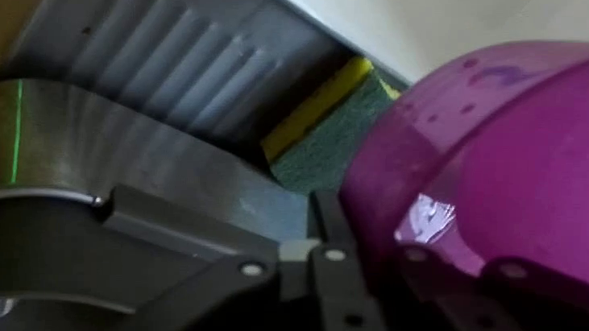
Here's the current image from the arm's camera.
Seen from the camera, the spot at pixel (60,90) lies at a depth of 237 mm.
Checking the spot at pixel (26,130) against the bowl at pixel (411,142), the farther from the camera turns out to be the spot at pixel (26,130).
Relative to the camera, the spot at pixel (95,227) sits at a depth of 200 mm.
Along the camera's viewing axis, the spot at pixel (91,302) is 179 mm out.
